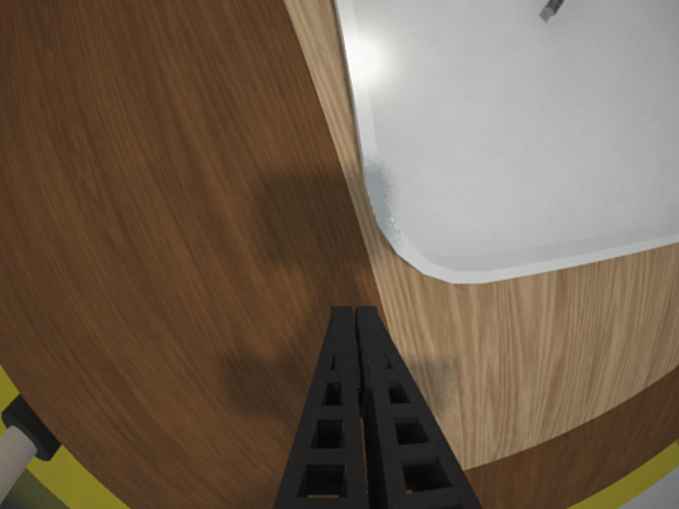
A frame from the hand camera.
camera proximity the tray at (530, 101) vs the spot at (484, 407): The tray at (530, 101)
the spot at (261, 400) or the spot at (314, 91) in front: The spot at (314, 91)
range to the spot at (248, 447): 22 cm
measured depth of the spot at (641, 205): 15 cm
